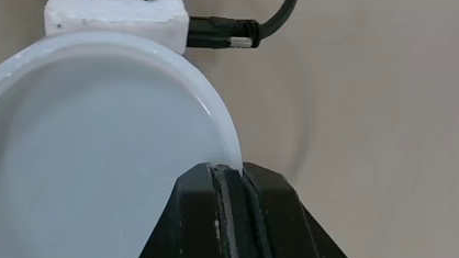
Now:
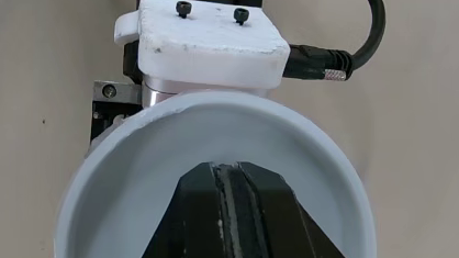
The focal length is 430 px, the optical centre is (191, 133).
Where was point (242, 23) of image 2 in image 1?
out of view
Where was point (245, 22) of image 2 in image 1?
out of view
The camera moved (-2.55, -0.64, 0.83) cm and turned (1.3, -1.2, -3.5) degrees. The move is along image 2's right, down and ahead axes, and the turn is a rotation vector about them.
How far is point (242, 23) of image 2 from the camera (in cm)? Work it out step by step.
Match in image 1: out of view, so can't triangulate
Estimated depth: about 14.2 cm
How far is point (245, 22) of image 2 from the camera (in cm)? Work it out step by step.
Match in image 1: out of view, so can't triangulate
Estimated depth: about 14.4 cm
